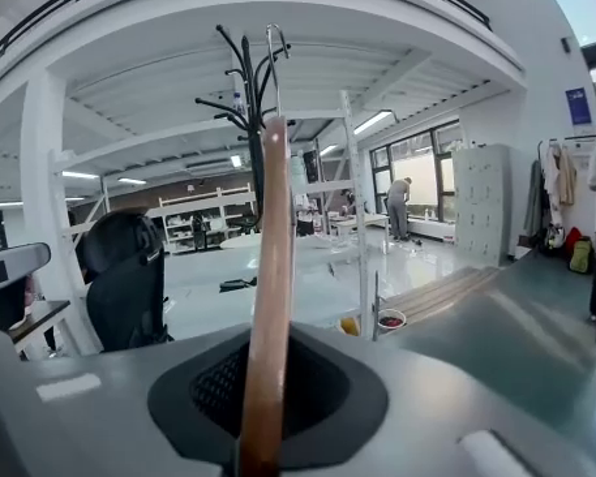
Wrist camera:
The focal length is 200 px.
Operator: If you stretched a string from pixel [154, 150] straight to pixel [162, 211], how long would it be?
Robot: Straight line: 48.4 centimetres.
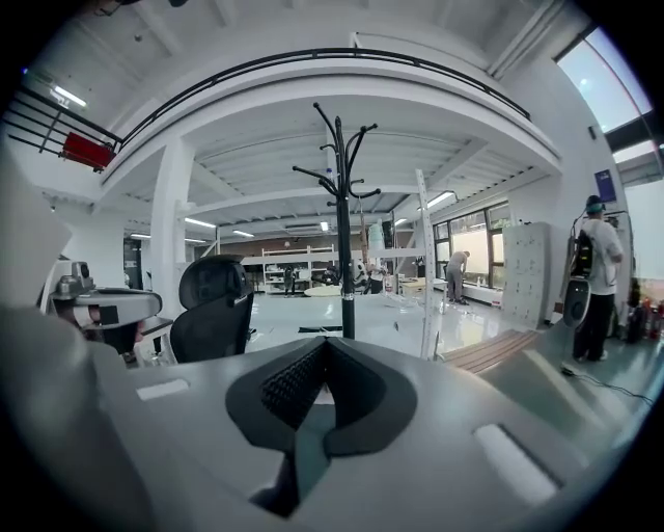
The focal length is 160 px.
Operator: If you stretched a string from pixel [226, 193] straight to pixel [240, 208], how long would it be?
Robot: Straight line: 205.5 centimetres.
